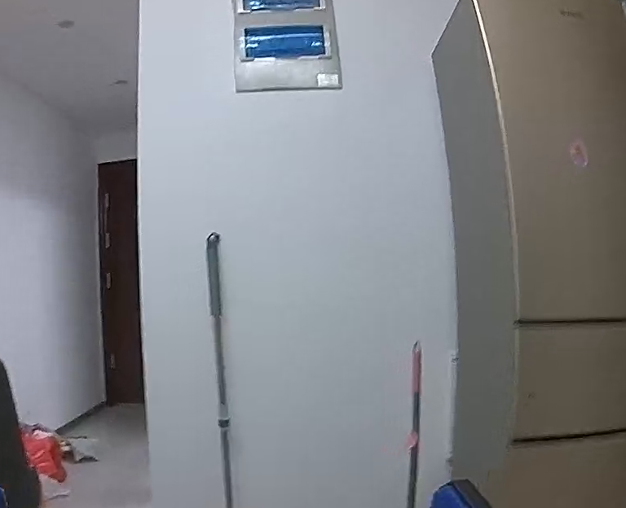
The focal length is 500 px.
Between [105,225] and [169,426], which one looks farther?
[105,225]

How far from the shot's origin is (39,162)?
3.16 metres

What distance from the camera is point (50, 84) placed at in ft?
9.78

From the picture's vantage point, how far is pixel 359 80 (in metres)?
1.52

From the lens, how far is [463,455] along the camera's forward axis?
1.31 metres

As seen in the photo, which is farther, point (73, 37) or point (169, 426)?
point (73, 37)

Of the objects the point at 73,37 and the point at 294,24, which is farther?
the point at 73,37

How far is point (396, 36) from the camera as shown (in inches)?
60.53

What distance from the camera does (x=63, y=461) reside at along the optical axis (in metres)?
2.61

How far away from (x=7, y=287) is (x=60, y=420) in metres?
1.15

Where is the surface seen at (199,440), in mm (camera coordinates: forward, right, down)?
(1424, -339, 566)

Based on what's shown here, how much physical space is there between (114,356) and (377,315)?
10.813 ft

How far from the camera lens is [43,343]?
3053 millimetres

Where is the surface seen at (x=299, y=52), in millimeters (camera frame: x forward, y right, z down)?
(1526, -20, -650)

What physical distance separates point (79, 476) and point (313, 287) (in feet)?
6.40

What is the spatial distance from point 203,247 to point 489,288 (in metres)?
0.82

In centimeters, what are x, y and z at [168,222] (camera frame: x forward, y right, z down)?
(148.3, -43.5, -10.1)

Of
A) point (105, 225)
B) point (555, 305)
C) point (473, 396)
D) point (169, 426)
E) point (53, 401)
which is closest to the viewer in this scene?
point (555, 305)

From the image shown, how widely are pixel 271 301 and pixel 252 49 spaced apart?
812 millimetres

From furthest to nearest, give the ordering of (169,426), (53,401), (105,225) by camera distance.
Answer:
1. (105,225)
2. (53,401)
3. (169,426)

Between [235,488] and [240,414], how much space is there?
23.9cm

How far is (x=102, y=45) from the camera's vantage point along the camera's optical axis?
8.399ft

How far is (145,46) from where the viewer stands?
1524 millimetres
